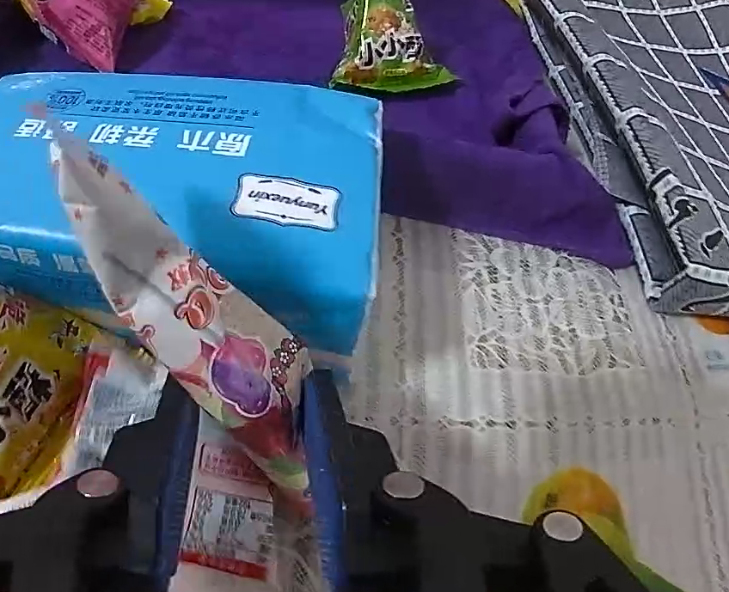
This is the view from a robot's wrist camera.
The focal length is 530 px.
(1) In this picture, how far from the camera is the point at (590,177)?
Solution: Roughly 20.9cm.
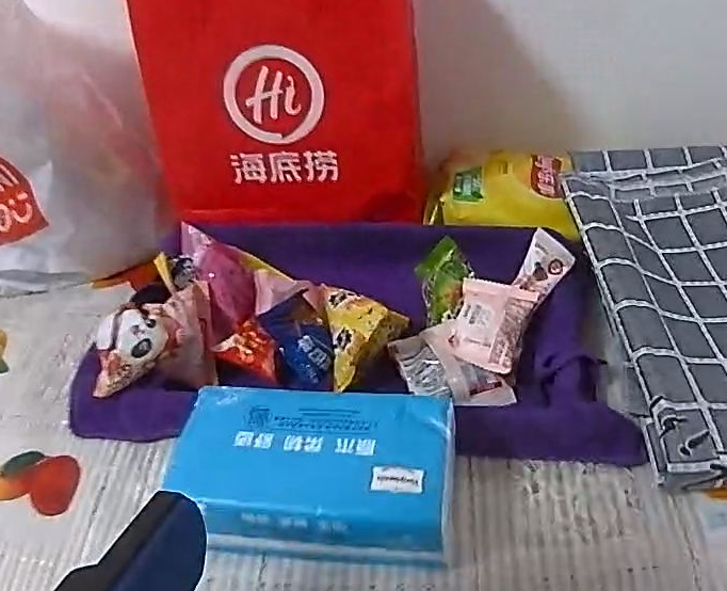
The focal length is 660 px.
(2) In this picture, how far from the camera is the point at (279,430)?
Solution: Roughly 35.6cm.
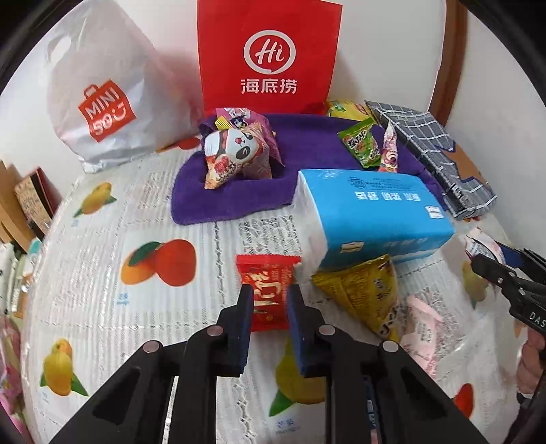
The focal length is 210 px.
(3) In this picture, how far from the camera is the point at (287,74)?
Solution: Roughly 27.4cm.
